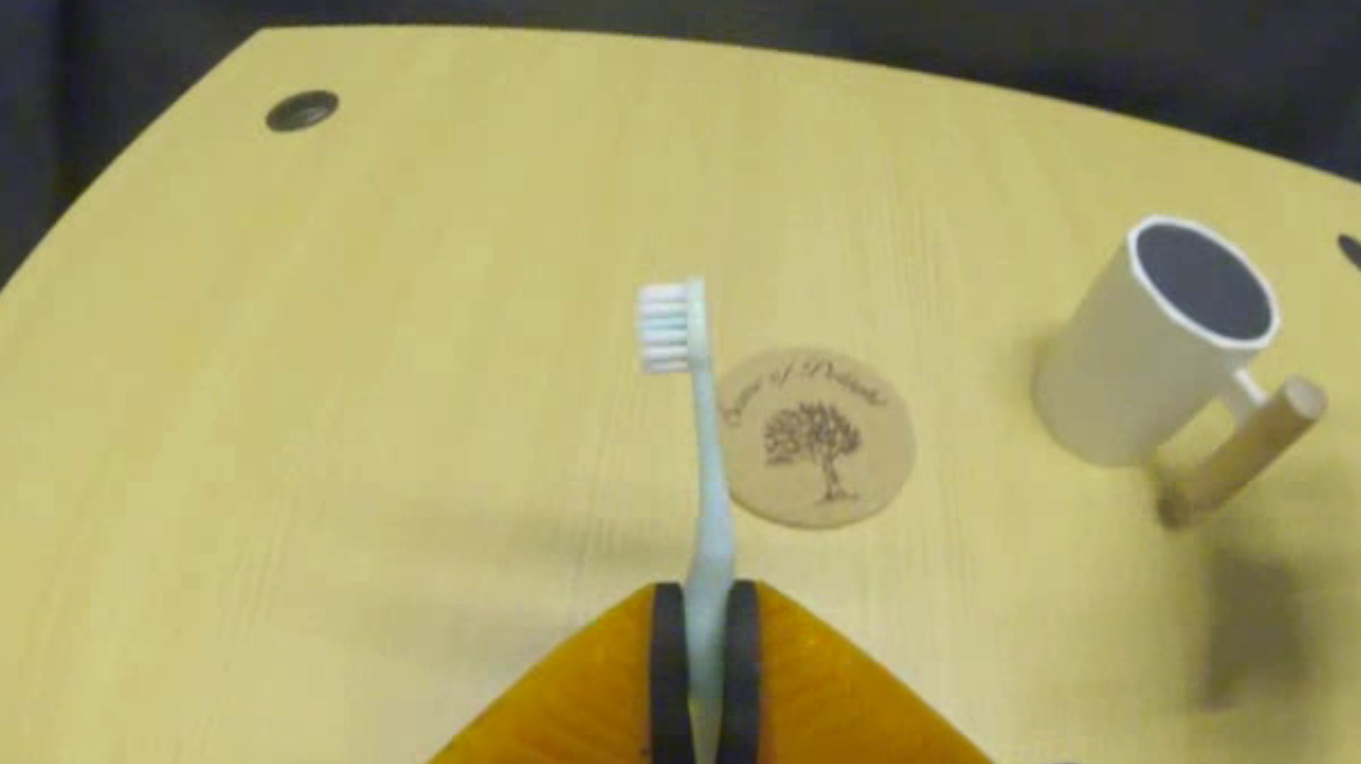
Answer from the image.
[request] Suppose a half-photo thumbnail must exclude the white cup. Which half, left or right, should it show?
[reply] left
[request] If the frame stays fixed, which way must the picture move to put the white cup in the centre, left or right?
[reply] left
